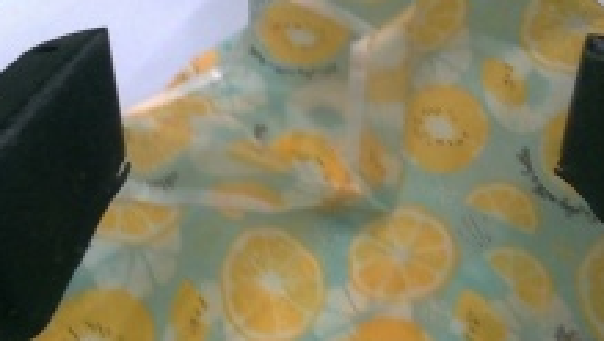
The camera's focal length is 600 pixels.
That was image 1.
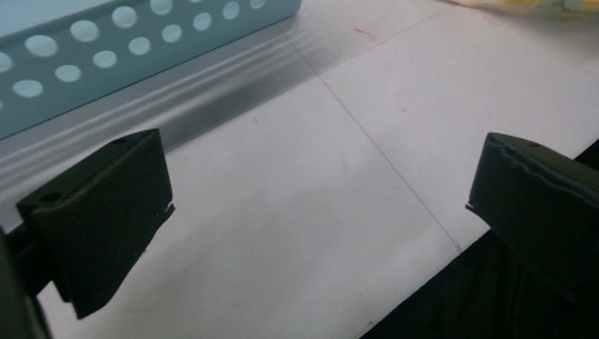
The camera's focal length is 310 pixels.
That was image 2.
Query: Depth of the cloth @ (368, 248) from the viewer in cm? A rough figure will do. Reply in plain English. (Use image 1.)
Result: The camera depth at the cloth @ (368, 248) is 29 centimetres.
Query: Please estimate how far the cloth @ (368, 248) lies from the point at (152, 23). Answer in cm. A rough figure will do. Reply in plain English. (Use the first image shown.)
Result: The actual distance between the cloth @ (368, 248) and the point at (152, 23) is close to 19 centimetres.
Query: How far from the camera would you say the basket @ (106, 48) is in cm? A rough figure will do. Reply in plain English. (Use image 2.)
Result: Seen from the camera, the basket @ (106, 48) lies at a depth of 12 centimetres.
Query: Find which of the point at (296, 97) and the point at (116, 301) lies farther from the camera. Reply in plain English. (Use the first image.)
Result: In terms of distance to the camera, between the point at (296, 97) and the point at (116, 301) the larger belongs to the point at (296, 97).
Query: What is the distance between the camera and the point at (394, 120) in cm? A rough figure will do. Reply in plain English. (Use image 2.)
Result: The estimated depth of the point at (394, 120) from the camera is 16 centimetres.
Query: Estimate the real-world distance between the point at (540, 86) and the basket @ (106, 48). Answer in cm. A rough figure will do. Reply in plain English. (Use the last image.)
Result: Measured in 3D, the distance from the point at (540, 86) to the basket @ (106, 48) is 22 centimetres.
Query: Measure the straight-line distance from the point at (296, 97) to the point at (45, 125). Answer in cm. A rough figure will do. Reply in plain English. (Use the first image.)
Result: A string stretched from the point at (296, 97) to the point at (45, 125) would measure 22 centimetres.
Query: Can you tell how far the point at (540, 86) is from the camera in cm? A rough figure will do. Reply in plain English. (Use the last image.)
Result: Looking through the camera, the point at (540, 86) is about 17 centimetres away.
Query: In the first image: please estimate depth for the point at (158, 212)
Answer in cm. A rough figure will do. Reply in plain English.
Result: From the lens, the point at (158, 212) is about 24 centimetres away.
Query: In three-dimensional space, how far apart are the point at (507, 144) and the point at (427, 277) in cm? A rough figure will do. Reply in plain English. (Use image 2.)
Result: The actual distance between the point at (507, 144) and the point at (427, 277) is close to 7 centimetres.
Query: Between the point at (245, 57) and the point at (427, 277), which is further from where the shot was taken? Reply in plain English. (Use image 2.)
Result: Comparing how far the point at (427, 277) and the point at (245, 57) are from the camera, the farther is the point at (245, 57).
